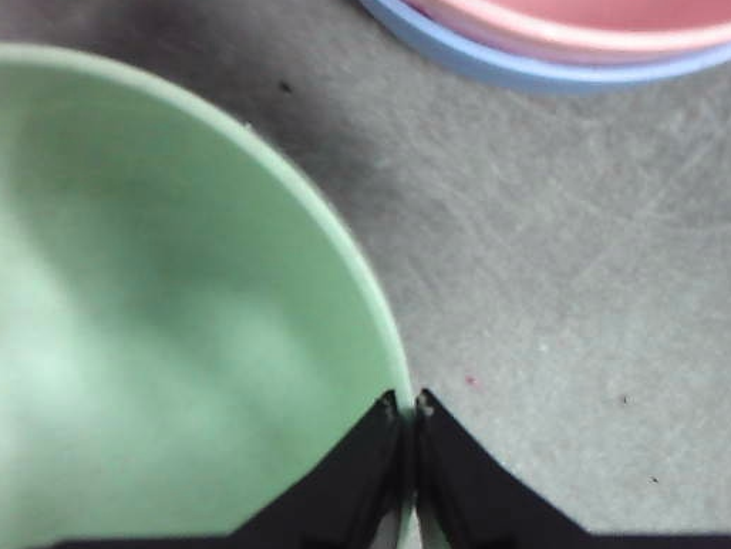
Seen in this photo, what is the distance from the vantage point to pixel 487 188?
0.675 feet

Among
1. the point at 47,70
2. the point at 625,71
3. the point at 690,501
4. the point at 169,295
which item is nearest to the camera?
the point at 47,70

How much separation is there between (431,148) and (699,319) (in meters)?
0.101

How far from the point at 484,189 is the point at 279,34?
8.3 cm

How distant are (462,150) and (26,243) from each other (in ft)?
0.412

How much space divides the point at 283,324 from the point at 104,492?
6.3 centimetres

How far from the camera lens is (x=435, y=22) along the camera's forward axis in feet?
0.442

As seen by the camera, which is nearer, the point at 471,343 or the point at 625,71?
the point at 625,71

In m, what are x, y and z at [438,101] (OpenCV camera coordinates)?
(0.024, -0.056, 0.208)

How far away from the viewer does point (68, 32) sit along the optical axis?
21.7 centimetres

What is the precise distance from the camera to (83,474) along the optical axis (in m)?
0.168

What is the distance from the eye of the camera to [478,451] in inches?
4.00

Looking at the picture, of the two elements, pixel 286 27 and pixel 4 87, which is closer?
pixel 4 87

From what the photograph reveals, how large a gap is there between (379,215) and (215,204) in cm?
6.9

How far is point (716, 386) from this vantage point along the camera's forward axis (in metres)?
0.199

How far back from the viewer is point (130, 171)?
0.489 ft

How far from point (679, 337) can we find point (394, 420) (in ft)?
0.416

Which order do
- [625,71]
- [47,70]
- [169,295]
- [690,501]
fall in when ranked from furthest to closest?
1. [690,501]
2. [169,295]
3. [625,71]
4. [47,70]

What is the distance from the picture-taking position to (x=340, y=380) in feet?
0.495

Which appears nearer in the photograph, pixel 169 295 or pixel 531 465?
pixel 169 295

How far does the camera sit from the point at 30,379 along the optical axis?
0.168 metres

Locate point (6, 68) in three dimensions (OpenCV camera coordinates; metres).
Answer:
(-0.062, -0.036, 0.117)

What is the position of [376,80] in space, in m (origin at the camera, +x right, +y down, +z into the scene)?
(0.004, -0.063, 0.209)
